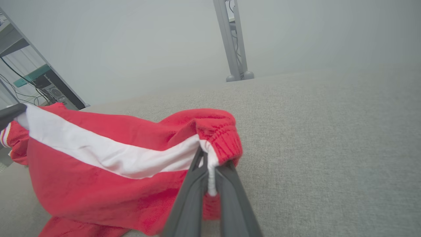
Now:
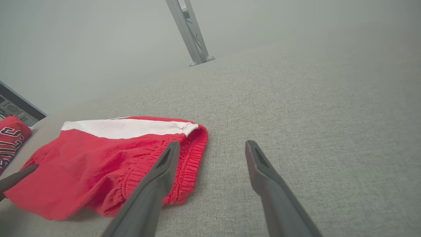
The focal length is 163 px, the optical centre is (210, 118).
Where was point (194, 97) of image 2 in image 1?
[241, 116]
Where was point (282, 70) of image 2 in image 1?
[342, 102]
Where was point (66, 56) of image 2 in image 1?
[115, 54]
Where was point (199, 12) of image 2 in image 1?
[246, 28]
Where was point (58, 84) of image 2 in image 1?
[102, 78]
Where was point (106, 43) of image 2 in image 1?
[153, 48]
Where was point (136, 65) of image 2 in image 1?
[176, 71]
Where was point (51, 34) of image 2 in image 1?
[106, 33]
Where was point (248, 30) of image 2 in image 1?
[294, 50]
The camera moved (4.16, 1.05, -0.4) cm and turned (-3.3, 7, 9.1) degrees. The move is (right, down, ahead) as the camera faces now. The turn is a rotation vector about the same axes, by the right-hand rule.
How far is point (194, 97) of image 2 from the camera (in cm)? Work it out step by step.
Same point in image 1: (241, 116)
Lens distortion: small
Without the rotation = (241, 116) rotated by (3.3, -7, -9.1) degrees = (219, 103)
Parallax in x = 219 - 194 = 25 px
Pixels from centre = 219 - 210 = 9 px
Depth = (focal length · move right - pixels from centre · move ahead) / parallax = (163 · 4.16 - 9 · (-0.4)) / 25 = (678.08 - (-3.6)) / 25 = 681.68 / 25 = 27.3 cm
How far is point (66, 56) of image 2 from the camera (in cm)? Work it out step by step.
Same point in image 1: (115, 54)
Lens distortion: too large to triangulate
Estimated depth ≈ 66.6 cm
